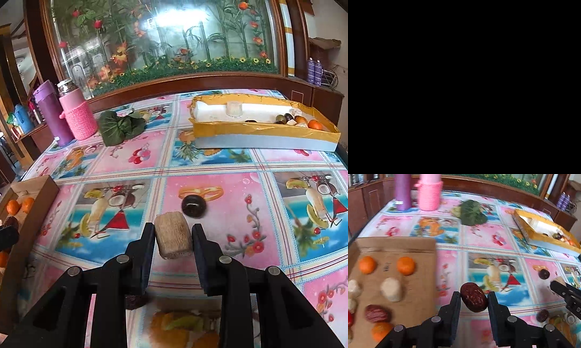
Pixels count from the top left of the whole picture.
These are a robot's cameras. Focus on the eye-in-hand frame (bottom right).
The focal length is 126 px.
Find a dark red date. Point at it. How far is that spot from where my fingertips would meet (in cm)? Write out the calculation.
Where the fingertips would meet: at (473, 294), depth ≈ 13.1 cm
Dark red date: at (473, 299), depth ≈ 11.8 cm
Forward = object depth − fingertip depth = 11.8 − 13.1 = -1.3 cm
Right of the fingertips ≈ 0.0 cm
Down from the fingertips ≈ 0.2 cm
Total distance = √(forward² + right² + down²) = √((-1.3)² + 0.0² + 0.2²) = 1.3 cm
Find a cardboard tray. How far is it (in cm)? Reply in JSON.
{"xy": [372, 288], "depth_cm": 16.5}
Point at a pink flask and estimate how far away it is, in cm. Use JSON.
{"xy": [431, 184], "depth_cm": 31.0}
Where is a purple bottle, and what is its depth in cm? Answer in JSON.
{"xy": [402, 179], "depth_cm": 28.5}
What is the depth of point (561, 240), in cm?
40.4
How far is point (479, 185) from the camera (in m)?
1.063
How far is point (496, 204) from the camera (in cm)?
49.7
